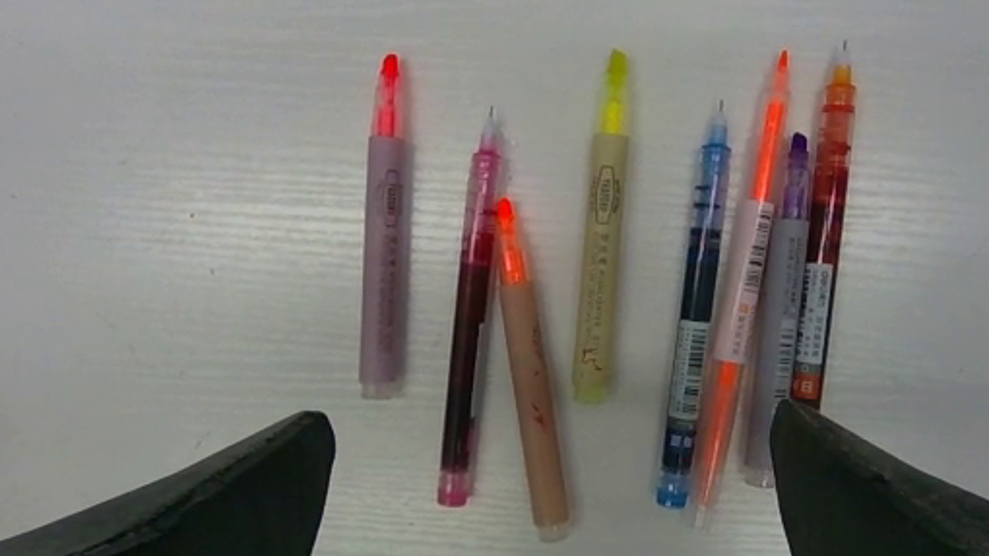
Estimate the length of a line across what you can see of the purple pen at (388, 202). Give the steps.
Actual size ≈ 10.6 cm
Opposite edges: (381, 398), (394, 55)
Apparent size = √((394 - 381)² + (398 - 55)²) = 343 px
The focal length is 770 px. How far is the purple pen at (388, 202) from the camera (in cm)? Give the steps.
Distance = focal length × actual size / apparent size = 770 × 10.6 / 343 = 23.8 cm
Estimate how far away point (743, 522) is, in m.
0.238
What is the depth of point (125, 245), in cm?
24.6
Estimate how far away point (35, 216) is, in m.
0.247
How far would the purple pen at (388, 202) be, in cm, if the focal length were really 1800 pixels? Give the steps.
Distance = focal length × actual size / apparent size = 1800 × 10.6 / 343 = 55.6 cm
